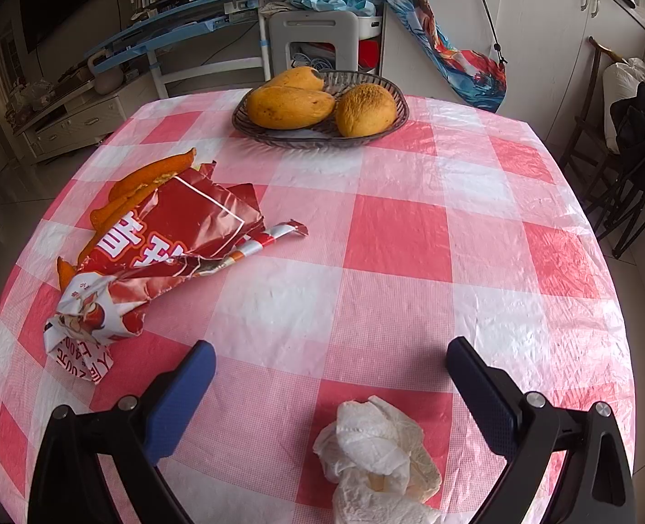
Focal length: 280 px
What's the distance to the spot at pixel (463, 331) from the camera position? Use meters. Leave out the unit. 0.112
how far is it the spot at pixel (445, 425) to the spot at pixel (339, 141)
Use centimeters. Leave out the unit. 17.4
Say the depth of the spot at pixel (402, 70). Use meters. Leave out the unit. 0.828
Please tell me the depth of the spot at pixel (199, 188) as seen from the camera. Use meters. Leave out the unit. 0.139
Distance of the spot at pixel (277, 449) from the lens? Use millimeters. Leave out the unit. 89
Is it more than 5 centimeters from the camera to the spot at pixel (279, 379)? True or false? true
